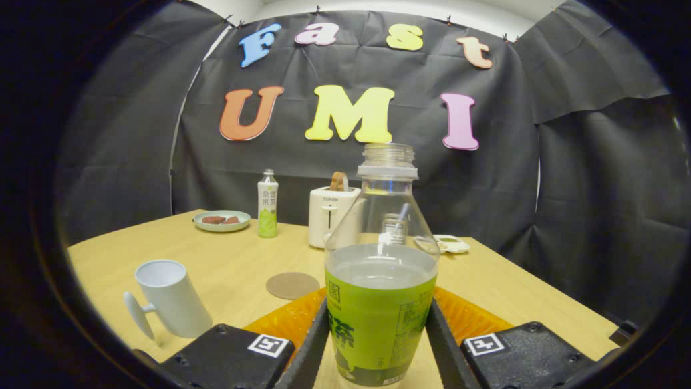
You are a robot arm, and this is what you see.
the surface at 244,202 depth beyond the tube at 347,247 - Can't see any tube.
camera distance the surface at 451,222 minus the pale wooden worktop at 226,268 - 43 centimetres.
green label (x, y) - 380,288
round brown coaster pixel - 292,285
